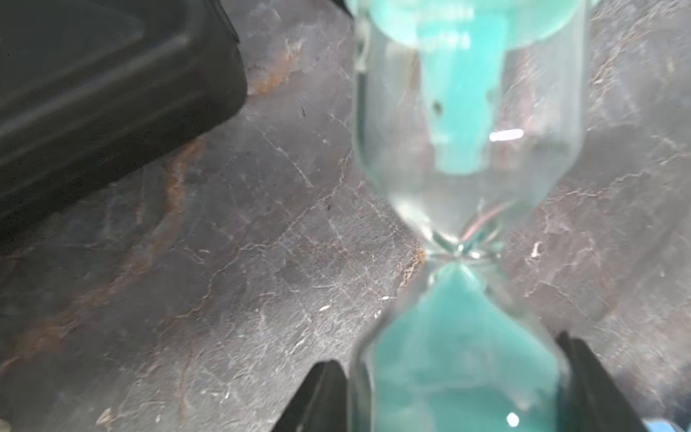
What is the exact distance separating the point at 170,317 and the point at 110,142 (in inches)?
2.77

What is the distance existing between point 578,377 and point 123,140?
6.38 inches

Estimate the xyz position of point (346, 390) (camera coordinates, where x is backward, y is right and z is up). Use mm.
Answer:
(-86, 1, -34)

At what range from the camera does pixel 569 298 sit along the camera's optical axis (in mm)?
220

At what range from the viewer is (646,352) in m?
0.213

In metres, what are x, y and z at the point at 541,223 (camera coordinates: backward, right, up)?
(-0.226, 0.111, -0.004)

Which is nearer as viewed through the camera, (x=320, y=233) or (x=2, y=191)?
(x=2, y=191)

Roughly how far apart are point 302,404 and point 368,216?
143mm

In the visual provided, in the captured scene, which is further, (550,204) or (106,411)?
(550,204)

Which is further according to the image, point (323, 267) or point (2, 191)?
point (323, 267)

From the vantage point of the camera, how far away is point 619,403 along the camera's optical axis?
0.217 ft

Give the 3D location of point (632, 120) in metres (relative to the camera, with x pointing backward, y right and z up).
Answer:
(-0.237, 0.173, 0.054)

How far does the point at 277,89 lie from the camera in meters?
0.227

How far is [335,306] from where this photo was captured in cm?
20.0

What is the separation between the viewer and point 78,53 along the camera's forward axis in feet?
0.496

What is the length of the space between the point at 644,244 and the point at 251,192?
21.9 cm

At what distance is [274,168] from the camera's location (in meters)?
0.216

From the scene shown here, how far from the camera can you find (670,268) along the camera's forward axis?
221 mm

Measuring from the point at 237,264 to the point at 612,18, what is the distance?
254 mm

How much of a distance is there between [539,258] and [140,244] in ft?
0.644

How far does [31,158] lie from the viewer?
0.141 metres
